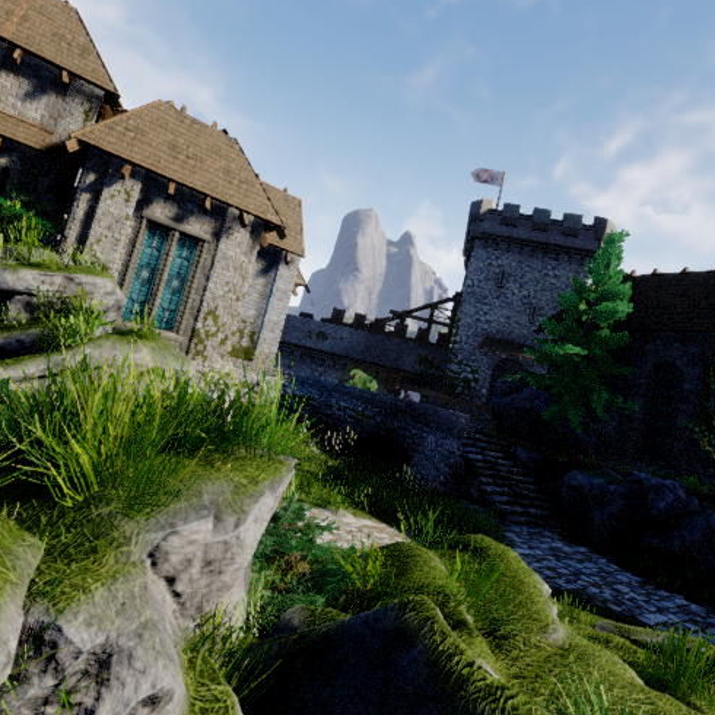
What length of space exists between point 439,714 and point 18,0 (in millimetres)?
23126

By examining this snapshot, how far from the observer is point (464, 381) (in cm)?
3879

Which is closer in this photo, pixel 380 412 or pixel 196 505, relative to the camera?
pixel 196 505

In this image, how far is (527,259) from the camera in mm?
38831

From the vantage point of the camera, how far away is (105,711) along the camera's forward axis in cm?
217

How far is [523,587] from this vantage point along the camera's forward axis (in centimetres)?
539

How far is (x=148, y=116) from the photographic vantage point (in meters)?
16.0

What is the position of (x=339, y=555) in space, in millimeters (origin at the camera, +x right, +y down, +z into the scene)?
(-217, 2452, 6000)

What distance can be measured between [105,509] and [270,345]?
18.7 m

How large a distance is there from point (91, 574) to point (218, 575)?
0.91 m

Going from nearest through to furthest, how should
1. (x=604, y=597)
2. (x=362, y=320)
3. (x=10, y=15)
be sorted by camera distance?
(x=604, y=597) < (x=10, y=15) < (x=362, y=320)

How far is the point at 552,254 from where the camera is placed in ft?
126

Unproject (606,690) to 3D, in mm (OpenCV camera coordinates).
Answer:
(2104, 2795, 4038)

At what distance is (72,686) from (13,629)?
15.9 inches

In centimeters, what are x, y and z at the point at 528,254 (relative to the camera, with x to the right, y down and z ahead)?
(1462, -884, 3884)

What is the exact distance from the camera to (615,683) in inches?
163

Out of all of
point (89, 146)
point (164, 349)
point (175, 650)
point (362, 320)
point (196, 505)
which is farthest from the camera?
point (362, 320)

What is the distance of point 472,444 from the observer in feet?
51.2

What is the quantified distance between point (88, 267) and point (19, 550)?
10.5 meters

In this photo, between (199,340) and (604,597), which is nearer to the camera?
(604,597)

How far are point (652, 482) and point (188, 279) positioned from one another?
1563 cm

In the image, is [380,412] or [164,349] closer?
[164,349]

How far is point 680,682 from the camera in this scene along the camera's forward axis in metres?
5.29
